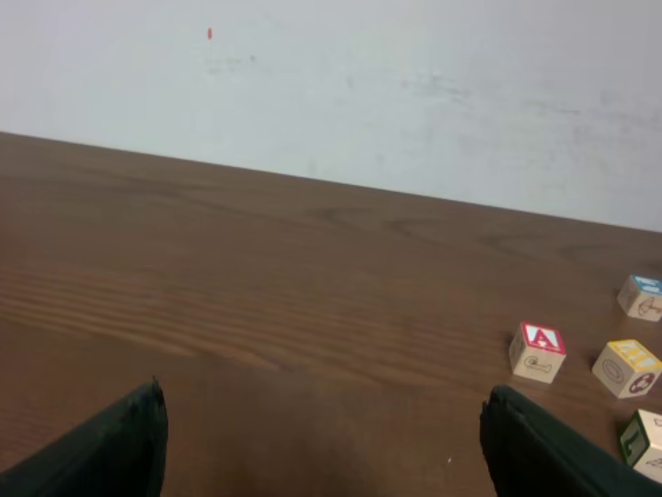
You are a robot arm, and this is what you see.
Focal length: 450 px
Compared with the jaws, the block @ [661, 449] is off to the right.
Along the camera's viewing axis, the block @ [661, 449] is 0.263 metres out.
Relative to where the jaws point in the wrist view, the block @ [661, 449] is 0.150 metres down.
